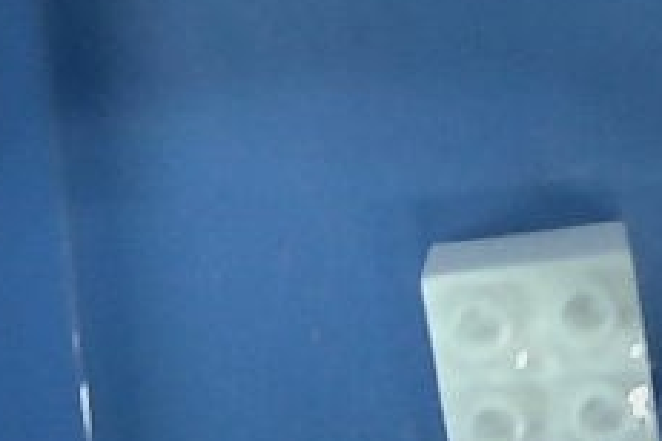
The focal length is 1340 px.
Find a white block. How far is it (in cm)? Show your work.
Pixel: (531, 313)
Opposite edges: (437, 362), (642, 337)
Size in the image = √((642 - 437)² + (362 - 337)²) = 207 px
True size ≈ 3.0 cm
Depth = focal length · true size / size in the image = 1340 · 3.0 / 207 = 19.4 cm
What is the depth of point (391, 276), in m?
0.218
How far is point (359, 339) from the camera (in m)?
0.221
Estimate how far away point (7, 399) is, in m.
0.215
